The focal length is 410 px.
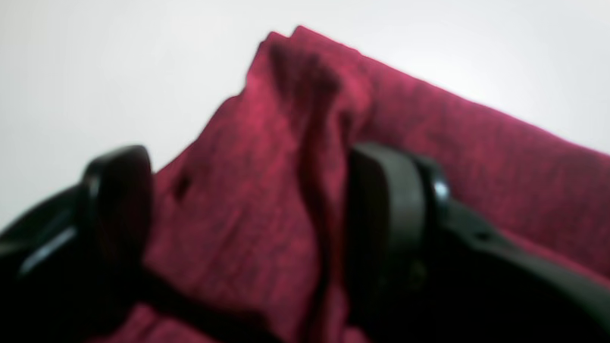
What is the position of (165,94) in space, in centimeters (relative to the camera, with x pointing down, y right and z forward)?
(-2.6, -4.7, 13.7)

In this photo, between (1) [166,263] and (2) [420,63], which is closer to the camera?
(1) [166,263]

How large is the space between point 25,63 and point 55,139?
0.118 ft

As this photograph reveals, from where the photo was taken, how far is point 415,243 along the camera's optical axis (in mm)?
84

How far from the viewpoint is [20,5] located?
0.151m

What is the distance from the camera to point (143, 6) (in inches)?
5.98

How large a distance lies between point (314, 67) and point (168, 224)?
0.062 metres

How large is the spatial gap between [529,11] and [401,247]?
11.4cm

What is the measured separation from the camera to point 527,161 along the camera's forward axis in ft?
0.401

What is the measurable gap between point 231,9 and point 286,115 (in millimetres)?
56

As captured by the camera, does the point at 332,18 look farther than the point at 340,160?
Yes

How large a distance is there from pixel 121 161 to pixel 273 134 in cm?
4.5

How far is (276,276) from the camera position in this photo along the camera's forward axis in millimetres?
98

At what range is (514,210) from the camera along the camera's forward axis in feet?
0.390

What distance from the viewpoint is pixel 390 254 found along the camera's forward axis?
0.084 metres

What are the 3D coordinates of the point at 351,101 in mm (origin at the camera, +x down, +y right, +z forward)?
(-19, 12, 119)

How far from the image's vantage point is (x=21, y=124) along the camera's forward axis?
0.130 metres

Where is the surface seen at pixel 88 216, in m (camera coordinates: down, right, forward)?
(0.009, -0.042, 0.075)

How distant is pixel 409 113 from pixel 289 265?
0.058 meters

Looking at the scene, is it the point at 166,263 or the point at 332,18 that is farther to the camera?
the point at 332,18

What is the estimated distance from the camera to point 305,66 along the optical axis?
0.418 ft
